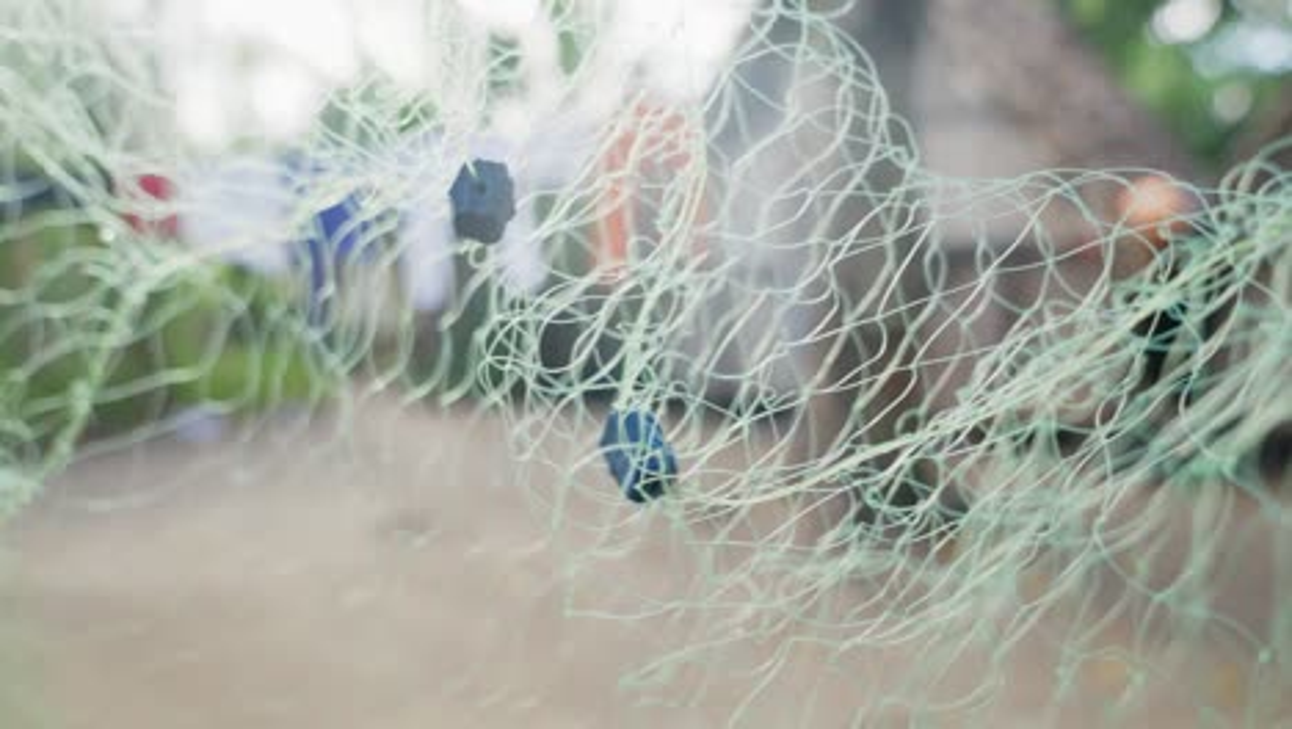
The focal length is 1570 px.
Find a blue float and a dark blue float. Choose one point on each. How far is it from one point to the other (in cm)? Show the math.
Blue float: pixel (639, 454), depth ≈ 85.2 cm
Dark blue float: pixel (484, 200), depth ≈ 83.7 cm
Difference across the image ≈ 15.9 cm
Depth difference = 85.2 - 83.7 = 1.5 cm
Total distance = √(difference across the image² + depth difference²) = √(15.9² + 1.5²) = 16.0 cm
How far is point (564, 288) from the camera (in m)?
0.893
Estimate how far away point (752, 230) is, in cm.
95.7
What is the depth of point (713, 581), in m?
0.941
